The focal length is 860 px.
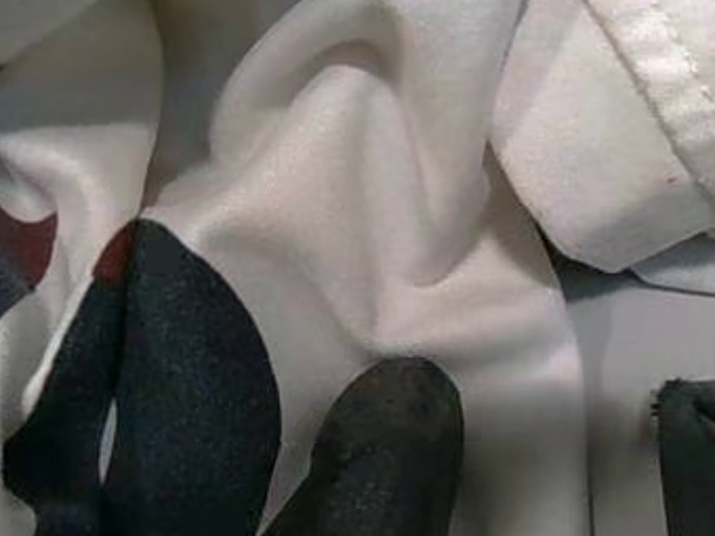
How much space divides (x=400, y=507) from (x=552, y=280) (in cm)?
4.9

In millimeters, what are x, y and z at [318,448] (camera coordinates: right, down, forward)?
(-4, 17, 82)

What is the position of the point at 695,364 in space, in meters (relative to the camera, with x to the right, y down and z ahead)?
(0.044, 0.013, 0.107)

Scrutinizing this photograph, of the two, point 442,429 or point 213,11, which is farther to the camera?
point 213,11

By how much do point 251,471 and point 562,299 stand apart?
1.77 inches

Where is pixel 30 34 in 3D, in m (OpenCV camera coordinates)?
(-0.033, -0.024, 0.097)

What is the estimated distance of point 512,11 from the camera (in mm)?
95

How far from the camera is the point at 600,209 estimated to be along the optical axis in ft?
0.307

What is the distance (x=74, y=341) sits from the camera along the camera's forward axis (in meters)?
0.098

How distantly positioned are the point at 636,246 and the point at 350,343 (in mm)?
37

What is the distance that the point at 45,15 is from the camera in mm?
93

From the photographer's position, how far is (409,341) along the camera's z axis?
0.108 meters

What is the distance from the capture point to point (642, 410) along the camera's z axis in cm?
10.8

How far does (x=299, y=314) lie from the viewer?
4.10 inches

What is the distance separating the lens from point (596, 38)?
9.1cm

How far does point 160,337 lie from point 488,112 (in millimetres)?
44

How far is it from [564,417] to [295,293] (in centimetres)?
3.7

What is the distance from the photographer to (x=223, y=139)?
11.0 centimetres
